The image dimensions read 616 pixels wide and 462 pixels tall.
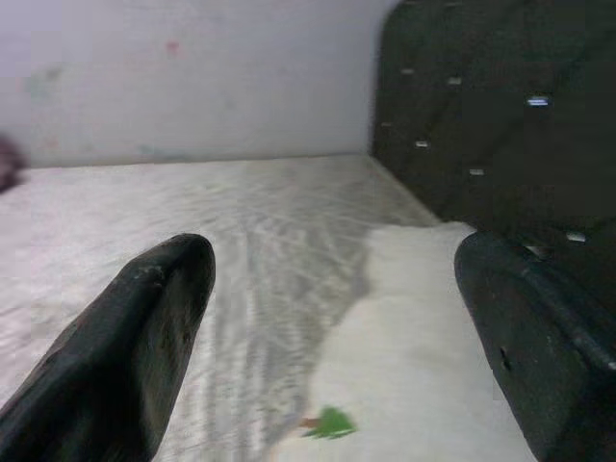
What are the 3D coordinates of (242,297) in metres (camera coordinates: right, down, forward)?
(-0.128, 0.125, 0.745)

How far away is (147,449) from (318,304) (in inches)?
26.44

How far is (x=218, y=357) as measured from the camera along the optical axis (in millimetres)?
617

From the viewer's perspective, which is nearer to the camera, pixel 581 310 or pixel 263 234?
pixel 581 310

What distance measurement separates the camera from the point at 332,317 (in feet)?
2.309

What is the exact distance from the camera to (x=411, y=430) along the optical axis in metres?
0.357

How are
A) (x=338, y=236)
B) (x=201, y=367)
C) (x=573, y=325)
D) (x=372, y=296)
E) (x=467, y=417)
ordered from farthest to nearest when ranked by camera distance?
(x=338, y=236), (x=201, y=367), (x=372, y=296), (x=467, y=417), (x=573, y=325)

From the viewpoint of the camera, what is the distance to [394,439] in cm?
35.3

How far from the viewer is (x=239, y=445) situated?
49.2 centimetres

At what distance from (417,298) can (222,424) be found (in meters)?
0.303

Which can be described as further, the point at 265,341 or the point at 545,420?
the point at 265,341

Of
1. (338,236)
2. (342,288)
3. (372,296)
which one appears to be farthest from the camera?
(338,236)

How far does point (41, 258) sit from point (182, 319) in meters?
0.957

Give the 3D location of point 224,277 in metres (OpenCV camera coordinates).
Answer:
(-0.173, 0.094, 0.800)

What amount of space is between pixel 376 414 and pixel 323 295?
388 mm

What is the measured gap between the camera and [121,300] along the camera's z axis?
6.6 cm

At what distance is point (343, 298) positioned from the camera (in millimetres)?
748

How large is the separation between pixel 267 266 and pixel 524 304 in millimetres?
782

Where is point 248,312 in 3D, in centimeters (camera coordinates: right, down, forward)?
(-11.0, 14.6, 70.9)

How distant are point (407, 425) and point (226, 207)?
2.710 feet

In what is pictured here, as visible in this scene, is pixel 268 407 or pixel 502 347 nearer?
pixel 502 347

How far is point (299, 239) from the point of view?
938 mm

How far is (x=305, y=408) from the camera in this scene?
0.411m
